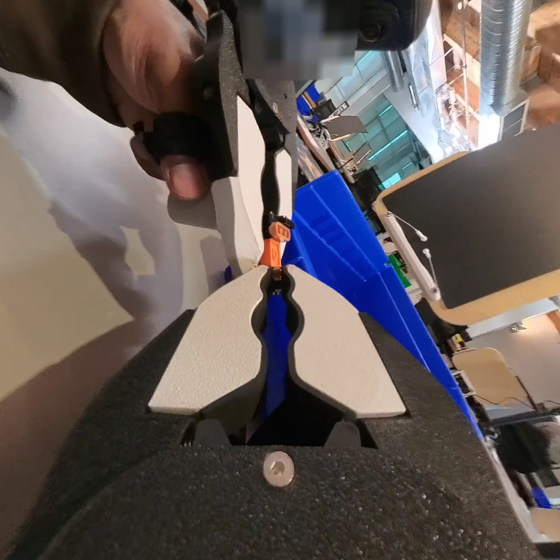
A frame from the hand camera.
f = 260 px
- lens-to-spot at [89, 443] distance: 5.5 centimeters.
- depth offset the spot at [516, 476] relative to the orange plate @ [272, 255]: 268.2 centimeters.
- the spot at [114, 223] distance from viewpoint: 21.2 centimeters.
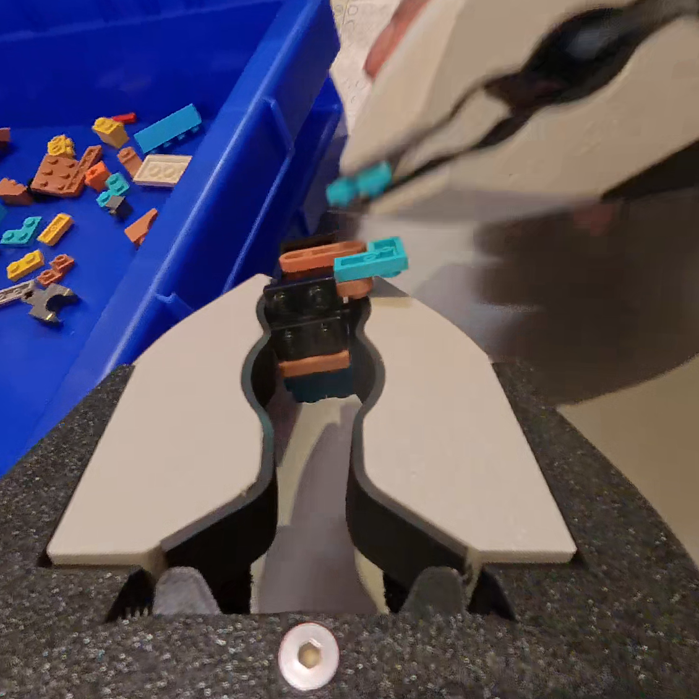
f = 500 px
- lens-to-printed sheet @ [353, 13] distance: 26.4 centimeters.
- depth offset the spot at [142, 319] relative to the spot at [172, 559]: 5.7 centimeters.
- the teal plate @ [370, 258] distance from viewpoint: 11.0 centimeters.
